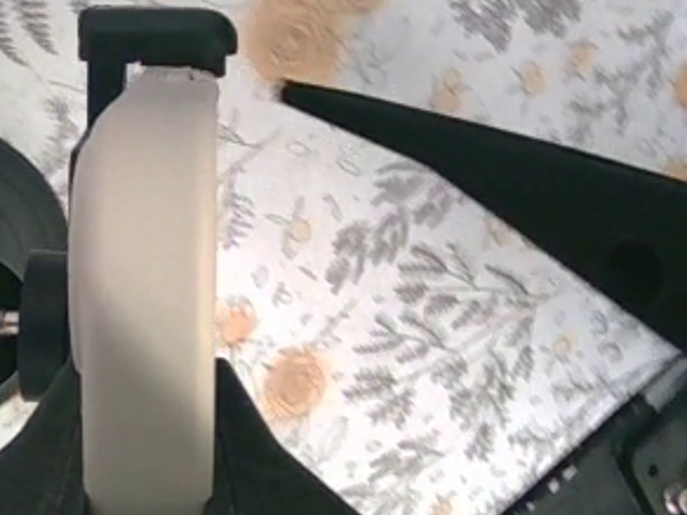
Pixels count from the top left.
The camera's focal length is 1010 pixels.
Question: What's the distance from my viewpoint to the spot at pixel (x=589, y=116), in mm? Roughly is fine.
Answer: It's roughly 498 millimetres from the lens.

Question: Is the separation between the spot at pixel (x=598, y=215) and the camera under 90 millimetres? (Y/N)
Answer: N.

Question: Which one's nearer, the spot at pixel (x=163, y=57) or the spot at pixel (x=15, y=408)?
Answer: The spot at pixel (x=163, y=57) is in front.

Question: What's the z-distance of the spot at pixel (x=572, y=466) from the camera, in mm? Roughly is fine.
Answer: Maybe 507 millimetres.

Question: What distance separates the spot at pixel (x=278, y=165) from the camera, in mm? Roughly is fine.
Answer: Maybe 419 millimetres.

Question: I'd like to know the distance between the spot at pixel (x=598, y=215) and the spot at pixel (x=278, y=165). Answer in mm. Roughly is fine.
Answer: It comes to 293 millimetres.

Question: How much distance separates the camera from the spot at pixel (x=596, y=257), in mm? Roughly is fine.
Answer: 133 millimetres from the camera.

